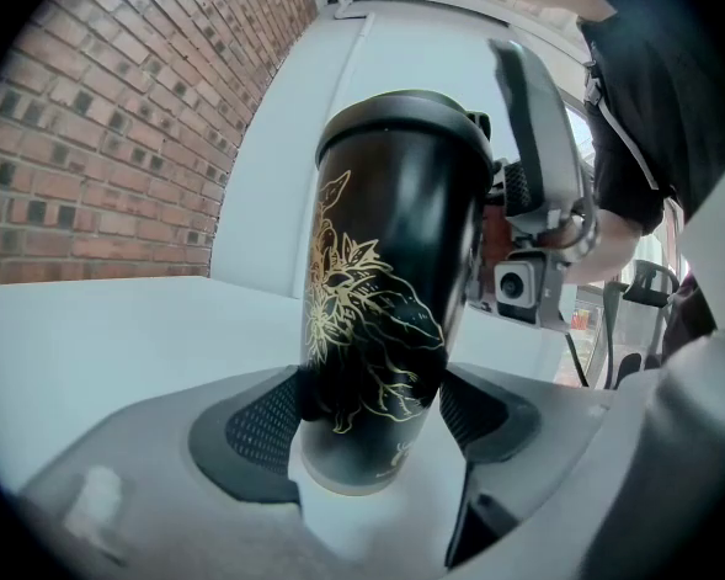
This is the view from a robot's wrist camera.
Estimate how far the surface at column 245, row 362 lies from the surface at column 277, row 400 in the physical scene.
Straight-line distance, the surface at column 277, row 400 to the surface at column 245, row 362: 5.1 inches.

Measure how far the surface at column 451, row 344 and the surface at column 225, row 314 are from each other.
As the crow flies, the surface at column 451, row 344 to the surface at column 225, row 314 is 14.1 inches.

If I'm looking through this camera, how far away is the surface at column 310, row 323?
The surface at column 310, row 323 is at a depth of 3.6 inches.

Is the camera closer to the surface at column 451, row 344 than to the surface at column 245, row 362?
yes

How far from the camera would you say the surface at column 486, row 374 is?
The camera is separated from the surface at column 486, row 374 by 3.4 inches.

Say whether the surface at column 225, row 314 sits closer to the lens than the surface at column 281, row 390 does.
no

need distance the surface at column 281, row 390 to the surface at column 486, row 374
Measured point to point, the surface at column 281, row 390 and the surface at column 486, row 374 are 4.3 inches apart.

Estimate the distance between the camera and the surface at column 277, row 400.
The depth of the surface at column 277, row 400 is 3.3 inches.

